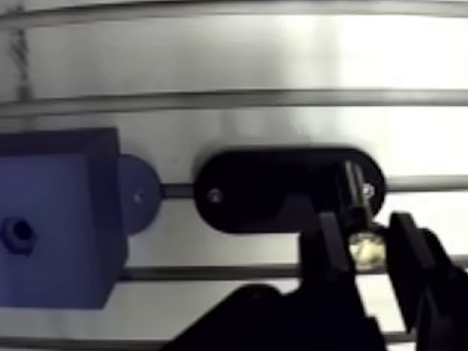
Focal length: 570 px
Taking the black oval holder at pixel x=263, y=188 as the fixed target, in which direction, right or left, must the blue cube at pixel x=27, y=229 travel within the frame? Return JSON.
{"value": "right"}
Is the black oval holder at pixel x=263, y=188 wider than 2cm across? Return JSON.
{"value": true}
